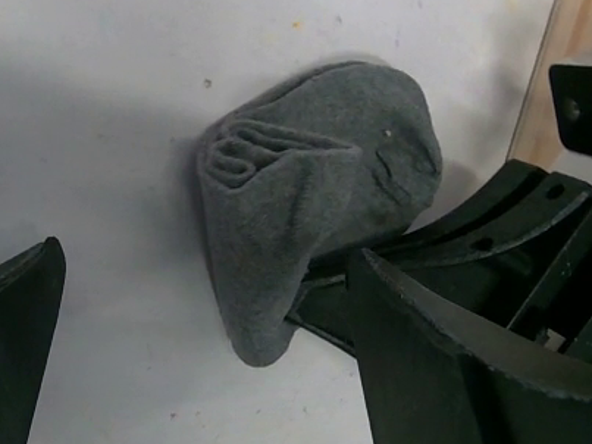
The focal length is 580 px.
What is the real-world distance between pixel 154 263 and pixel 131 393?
49 millimetres

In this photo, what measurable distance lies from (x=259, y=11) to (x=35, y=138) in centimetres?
8.9

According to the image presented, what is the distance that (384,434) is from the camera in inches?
4.69

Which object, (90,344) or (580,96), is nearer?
(90,344)

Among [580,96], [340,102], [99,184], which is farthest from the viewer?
[580,96]

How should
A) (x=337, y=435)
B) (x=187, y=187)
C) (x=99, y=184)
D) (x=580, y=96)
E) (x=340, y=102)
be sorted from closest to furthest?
(x=99, y=184)
(x=187, y=187)
(x=340, y=102)
(x=580, y=96)
(x=337, y=435)

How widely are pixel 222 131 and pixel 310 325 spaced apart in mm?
83

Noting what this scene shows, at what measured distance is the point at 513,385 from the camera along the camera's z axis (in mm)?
69

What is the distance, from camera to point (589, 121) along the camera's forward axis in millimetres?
244

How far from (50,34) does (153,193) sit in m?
0.060

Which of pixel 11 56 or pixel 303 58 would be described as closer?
pixel 11 56

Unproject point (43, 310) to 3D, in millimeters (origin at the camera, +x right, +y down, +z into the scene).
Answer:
(-58, 21, 128)

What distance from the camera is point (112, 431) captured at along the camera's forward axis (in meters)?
0.204

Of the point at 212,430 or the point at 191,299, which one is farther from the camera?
the point at 212,430

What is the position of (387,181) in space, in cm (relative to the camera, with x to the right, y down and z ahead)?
(3.6, -1.7, 23.9)

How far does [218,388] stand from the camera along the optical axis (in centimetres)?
23.3

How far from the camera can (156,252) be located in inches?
7.70

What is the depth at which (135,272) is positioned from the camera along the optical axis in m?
0.192

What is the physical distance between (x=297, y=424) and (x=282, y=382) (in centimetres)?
2.8

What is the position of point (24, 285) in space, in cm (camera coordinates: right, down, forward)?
(-5.7, 1.4, 11.5)

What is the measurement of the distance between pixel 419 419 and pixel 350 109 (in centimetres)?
14.4

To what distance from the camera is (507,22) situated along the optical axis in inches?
11.72

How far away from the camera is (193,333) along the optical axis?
0.217 meters
